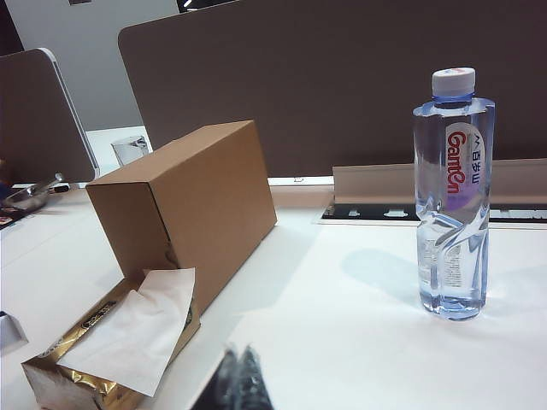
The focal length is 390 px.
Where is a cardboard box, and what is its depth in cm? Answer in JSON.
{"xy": [184, 202], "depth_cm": 42.2}
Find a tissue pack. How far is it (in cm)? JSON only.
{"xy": [112, 350], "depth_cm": 34.7}
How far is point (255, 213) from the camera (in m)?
0.567
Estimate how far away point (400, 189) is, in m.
0.645
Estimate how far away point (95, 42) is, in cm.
220.5
